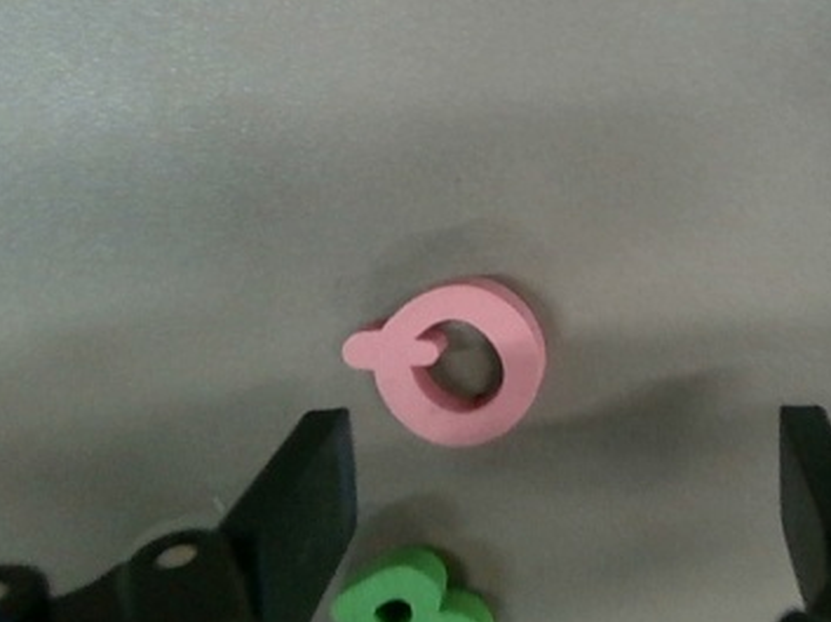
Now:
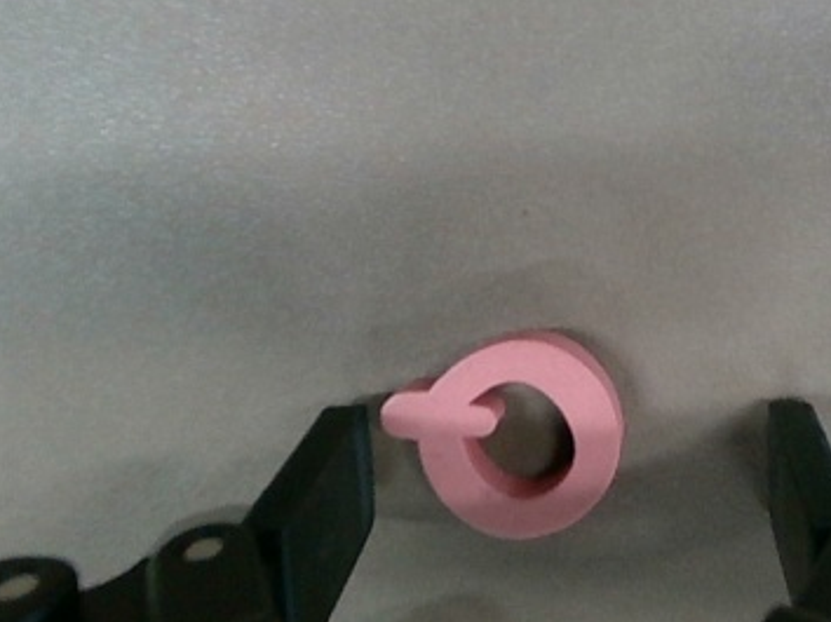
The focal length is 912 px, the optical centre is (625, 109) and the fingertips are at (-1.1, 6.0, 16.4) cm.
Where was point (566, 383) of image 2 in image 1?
[496, 320]
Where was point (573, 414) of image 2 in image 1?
[501, 345]
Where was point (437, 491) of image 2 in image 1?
[393, 411]
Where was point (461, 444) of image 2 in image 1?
[410, 372]
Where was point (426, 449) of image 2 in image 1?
[381, 377]
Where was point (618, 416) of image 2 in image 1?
[540, 346]
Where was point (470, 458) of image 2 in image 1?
[418, 383]
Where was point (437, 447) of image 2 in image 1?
[390, 375]
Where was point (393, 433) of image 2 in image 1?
[354, 365]
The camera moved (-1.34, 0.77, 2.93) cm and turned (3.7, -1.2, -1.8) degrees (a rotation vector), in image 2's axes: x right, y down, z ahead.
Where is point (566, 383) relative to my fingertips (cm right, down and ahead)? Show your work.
In image 1: (496, 320)
Lens distortion: small
Without the rotation = (496, 320) rotated by (-3.7, 1.2, 1.8) degrees = (506, 378)
Parallax in x = 506 - 566 = -60 px
Pixels from centre = 506 - 625 = -119 px
Depth = (focal length · move right - pixels from centre · move ahead) / parallax = (912 · (-1.34) - (-119) · 2.93) / (-60) = (-1222.08 - (-348.67)) / (-60) = -873.41 / (-60) = 14.6 cm
Right of the camera = (x - centre x) · depth / focal length = (566 - 625) · 14.6 / 912 = -0.9 cm
Down from the camera = (y - centre y) · depth / focal length = (383 - 109) · 14.6 / 912 = 4.4 cm
Offset = (right, down, depth) - fingertips = (-0.9, 4.4, 14.6) - (-1.1, 6.0, 16.4) = (0.2, -1.6, -1.8) cm
Between the fingers? maybe
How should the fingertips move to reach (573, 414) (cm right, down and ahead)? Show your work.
In image 1: (501, 345)
Lens distortion: small
Without the rotation = (501, 345) rotated by (-3.7, 1.2, 1.8) degrees = (510, 404)
Parallax in x = 510 - 573 = -63 px
Pixels from centre = 510 - 625 = -115 px
Depth = (focal length · move right - pixels from centre · move ahead) / parallax = (912 · (-1.34) - (-115) · 2.93) / (-63) = (-1222.08 - (-336.95)) / (-63) = -885.13 / (-63) = 14.0 cm
Right of the camera = (x - centre x) · depth / focal length = (573 - 625) · 14.0 / 912 = -0.8 cm
Down from the camera = (y - centre y) · depth / focal length = (414 - 109) · 14.0 / 912 = 4.7 cm
Offset = (right, down, depth) - fingertips = (-0.8, 4.7, 14.0) - (-1.1, 6.0, 16.4) = (0.3, -1.3, -2.4) cm
Between the fingers? maybe
